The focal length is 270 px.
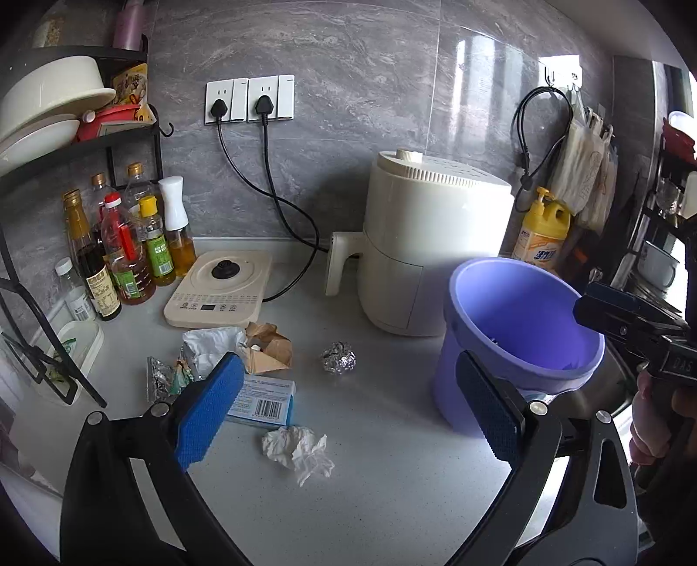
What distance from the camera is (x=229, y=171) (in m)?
0.472

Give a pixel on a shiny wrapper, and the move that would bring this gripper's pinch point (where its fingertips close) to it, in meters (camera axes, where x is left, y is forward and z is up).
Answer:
(164, 379), offset (0.221, 0.120, -0.086)

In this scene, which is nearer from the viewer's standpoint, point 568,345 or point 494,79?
point 568,345

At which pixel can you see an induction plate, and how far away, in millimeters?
[220, 288], 440 millimeters

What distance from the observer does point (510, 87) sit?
1.266ft

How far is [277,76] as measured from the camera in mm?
371

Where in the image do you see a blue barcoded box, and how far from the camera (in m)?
[264, 403], 0.277 m

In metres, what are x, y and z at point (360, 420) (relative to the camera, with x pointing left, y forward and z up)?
(-0.015, 0.293, -0.172)

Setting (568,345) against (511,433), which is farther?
(568,345)

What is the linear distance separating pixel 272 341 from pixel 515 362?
284mm

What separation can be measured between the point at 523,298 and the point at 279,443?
357 millimetres

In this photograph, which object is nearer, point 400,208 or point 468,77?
point 400,208

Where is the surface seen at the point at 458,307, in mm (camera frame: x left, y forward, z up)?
(-100, 227, -26)

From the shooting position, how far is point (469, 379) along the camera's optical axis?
3.74 inches

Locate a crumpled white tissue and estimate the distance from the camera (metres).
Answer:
[299,451], 0.244 metres

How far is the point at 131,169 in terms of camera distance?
1.192 feet

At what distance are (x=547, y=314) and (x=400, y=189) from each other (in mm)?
256

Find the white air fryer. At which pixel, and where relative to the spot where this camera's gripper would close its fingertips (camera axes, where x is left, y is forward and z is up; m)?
[431,244], offset (-0.105, 0.191, 0.078)

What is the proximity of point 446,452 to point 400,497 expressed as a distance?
0.266 ft

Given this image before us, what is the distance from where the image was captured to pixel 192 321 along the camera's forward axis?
366 mm

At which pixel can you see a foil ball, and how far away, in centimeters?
(339, 358), 33.0 centimeters

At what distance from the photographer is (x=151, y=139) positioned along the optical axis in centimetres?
39.7

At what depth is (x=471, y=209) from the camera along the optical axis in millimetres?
298
